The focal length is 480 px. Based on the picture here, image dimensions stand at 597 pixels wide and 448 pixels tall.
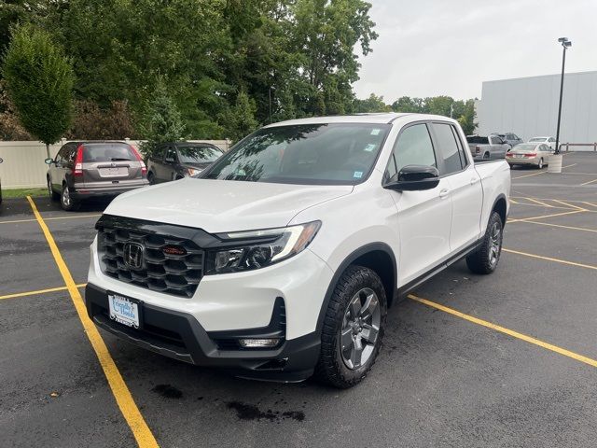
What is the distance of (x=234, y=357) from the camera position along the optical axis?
2658 mm

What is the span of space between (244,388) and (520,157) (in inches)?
1040

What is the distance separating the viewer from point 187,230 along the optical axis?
110 inches

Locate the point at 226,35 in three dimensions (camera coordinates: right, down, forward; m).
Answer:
(-4.13, -10.78, 27.28)

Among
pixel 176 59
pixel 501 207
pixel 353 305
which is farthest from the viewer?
pixel 176 59

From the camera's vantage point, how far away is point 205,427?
9.28 feet

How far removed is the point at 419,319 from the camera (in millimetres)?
4582

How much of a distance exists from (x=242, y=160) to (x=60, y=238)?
541cm

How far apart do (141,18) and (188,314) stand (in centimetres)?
2075

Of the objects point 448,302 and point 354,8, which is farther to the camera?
point 354,8

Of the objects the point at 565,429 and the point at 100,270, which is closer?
the point at 565,429

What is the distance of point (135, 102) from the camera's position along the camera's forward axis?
867 inches

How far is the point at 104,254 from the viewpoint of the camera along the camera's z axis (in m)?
3.35

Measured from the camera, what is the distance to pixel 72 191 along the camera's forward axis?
429 inches

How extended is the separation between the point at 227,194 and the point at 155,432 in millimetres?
1553

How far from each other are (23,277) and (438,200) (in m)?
5.02

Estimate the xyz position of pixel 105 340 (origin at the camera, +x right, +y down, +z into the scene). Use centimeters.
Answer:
(-163, 98, 405)

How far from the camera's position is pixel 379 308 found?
3.47 meters

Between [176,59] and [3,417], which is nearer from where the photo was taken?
[3,417]

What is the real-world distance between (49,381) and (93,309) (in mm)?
635

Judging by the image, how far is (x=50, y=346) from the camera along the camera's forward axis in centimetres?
394

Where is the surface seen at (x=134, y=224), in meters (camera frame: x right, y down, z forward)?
(-1.04, 0.00, 3.04)

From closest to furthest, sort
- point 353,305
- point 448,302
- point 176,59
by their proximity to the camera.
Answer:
1. point 353,305
2. point 448,302
3. point 176,59
